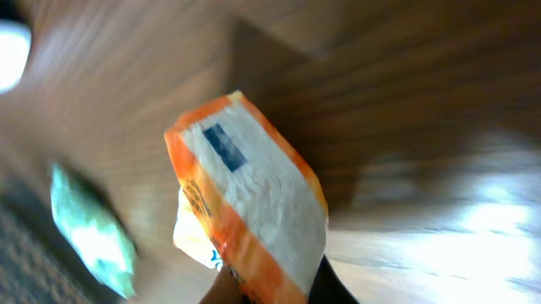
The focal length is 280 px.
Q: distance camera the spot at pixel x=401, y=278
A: 0.091 metres
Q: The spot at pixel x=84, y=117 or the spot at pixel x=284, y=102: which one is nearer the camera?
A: the spot at pixel x=284, y=102
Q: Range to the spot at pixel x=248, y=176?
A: 0.060 metres
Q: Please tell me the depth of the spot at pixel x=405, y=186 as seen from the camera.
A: 0.072 metres
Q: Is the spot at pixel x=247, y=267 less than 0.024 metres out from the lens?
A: nope
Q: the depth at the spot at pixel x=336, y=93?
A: 0.068 metres
